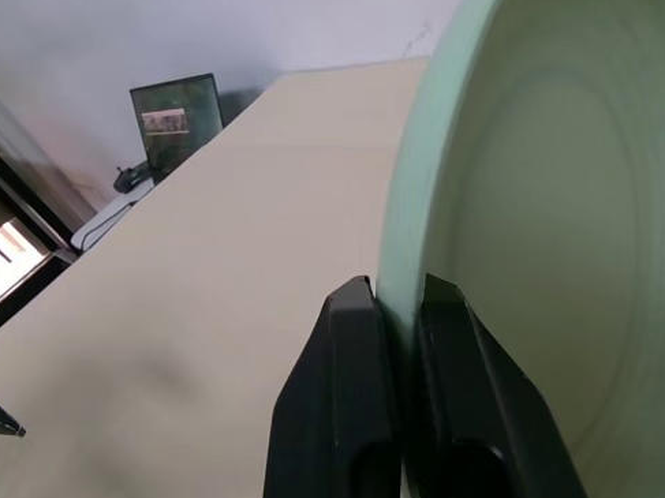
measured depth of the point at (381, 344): 70 mm
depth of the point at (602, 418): 170 mm
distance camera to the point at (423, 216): 75 mm
